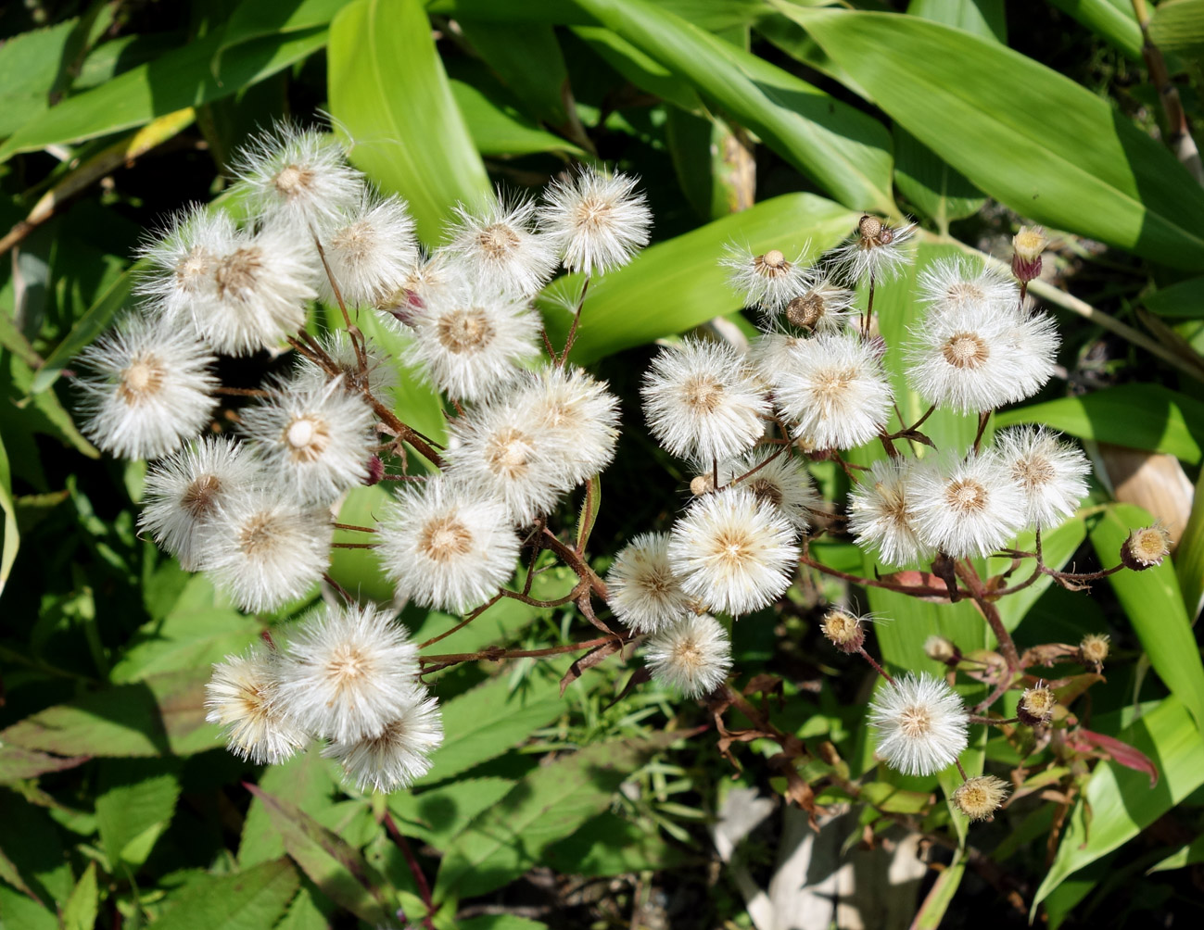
> Find the true width of the white fluffy seed head located at x=981, y=357. Give it in cm. Tell me briefly.
The white fluffy seed head located at x=981, y=357: about 2.0 centimetres.
> How far is the white fluffy seed head located at x=981, y=357 from the white plumed seed located at x=145, y=387, in cm? Tell me briefly.
It comes to 10.6 centimetres.
> Could a parallel gripper set to 4 centimetres close around the white plumed seed located at x=145, y=387?
Yes
> Along the viewing direction, how far away is the white fluffy seed head located at x=981, y=357, in cm? Tell me briefly.
The camera is 15.3 centimetres from the white fluffy seed head located at x=981, y=357.
